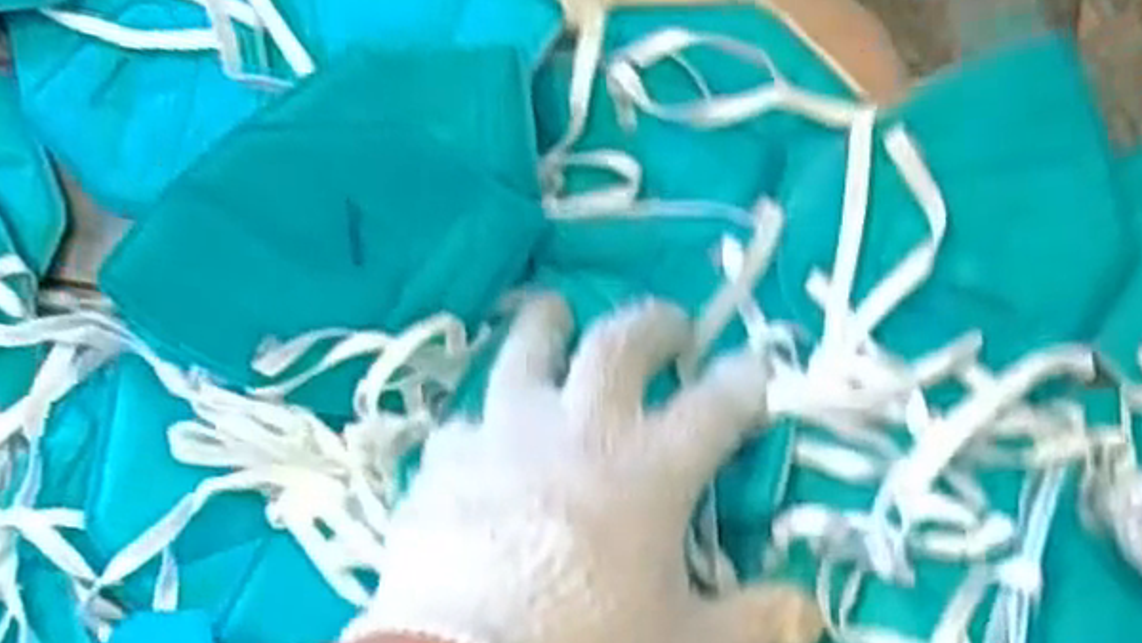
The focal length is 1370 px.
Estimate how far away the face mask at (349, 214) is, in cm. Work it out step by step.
Opposite edges: (100, 274), (538, 162)
True size ≈ 15.5 cm
Size in pixels = sqrt((538 - 100)^2 + (274 - 162)^2) = 452 px
Depth = focal length * true size / size in pixels = 1370 * 15.5 / 452 = 47.0 cm
